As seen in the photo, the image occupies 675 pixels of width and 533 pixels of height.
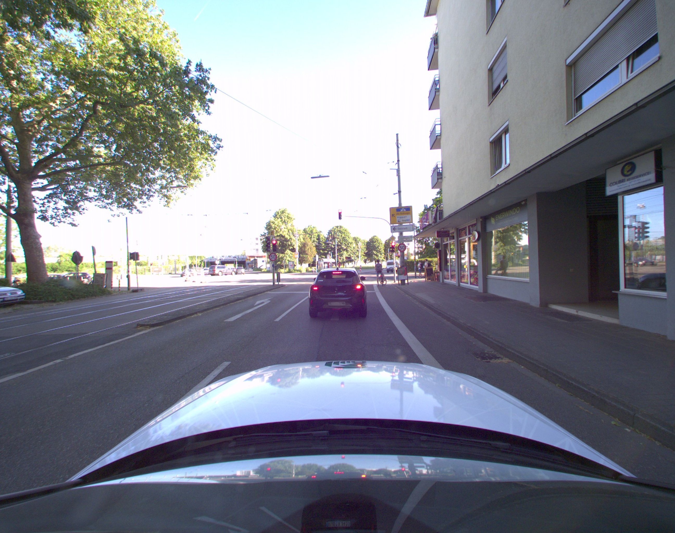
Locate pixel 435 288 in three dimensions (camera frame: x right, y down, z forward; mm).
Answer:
(4846, 1199, 13162)

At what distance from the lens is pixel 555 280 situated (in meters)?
7.01

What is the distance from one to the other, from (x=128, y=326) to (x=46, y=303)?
450 inches

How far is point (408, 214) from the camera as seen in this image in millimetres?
17409

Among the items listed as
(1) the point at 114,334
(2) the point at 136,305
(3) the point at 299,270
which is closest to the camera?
(1) the point at 114,334

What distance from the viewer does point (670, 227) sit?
3941 millimetres

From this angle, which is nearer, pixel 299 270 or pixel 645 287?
pixel 645 287

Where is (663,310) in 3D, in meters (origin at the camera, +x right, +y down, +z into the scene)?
(5.17, 0.73, 4.07)

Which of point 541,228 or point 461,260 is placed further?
point 461,260

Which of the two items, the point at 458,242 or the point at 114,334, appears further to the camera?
the point at 458,242

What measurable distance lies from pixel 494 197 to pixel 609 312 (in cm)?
380

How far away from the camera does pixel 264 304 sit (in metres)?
9.96

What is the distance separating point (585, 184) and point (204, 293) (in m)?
17.4

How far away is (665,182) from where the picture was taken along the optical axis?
3.97 meters

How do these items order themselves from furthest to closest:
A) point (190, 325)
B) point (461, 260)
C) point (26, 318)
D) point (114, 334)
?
1. point (461, 260)
2. point (26, 318)
3. point (190, 325)
4. point (114, 334)

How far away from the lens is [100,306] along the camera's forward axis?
10404 mm

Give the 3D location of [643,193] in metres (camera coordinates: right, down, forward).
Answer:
(5.82, -1.36, 4.87)

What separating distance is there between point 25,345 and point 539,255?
12.1 metres

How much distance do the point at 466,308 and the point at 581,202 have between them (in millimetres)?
4189

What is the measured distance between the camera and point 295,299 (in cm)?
1111

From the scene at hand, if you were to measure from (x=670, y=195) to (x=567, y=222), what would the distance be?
324 cm

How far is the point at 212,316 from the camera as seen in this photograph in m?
7.79

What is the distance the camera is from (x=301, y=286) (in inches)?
722
